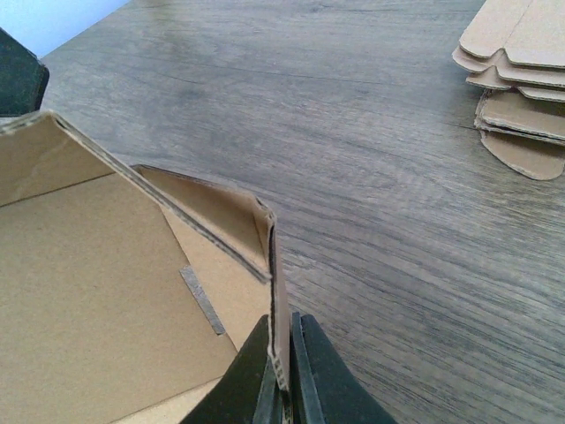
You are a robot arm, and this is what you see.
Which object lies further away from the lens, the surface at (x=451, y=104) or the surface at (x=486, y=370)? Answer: the surface at (x=451, y=104)
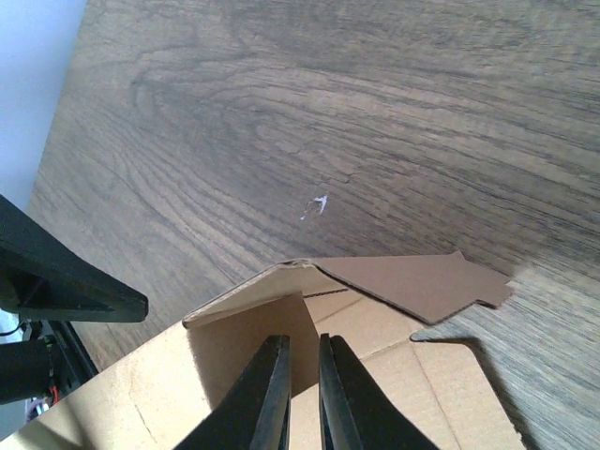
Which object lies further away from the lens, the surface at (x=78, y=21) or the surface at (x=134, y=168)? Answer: the surface at (x=78, y=21)
